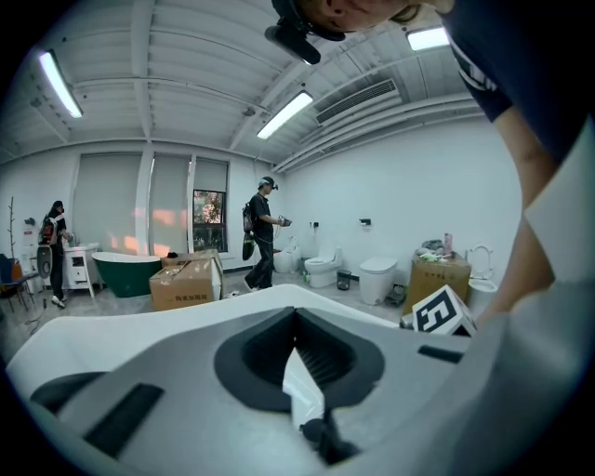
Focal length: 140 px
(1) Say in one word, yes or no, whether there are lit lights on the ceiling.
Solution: Yes
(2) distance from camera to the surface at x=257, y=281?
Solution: 1.92 m.
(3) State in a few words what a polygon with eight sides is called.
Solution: An octagon
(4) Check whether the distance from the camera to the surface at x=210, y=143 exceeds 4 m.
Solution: No.
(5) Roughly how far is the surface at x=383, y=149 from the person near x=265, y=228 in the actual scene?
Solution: 2.25 m.
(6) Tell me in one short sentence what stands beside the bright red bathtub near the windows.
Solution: The bathtub near the windows is dark green, not red, and a cardboard box stands beside it.
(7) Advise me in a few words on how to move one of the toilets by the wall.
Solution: Lift with two people, keeping it upright.
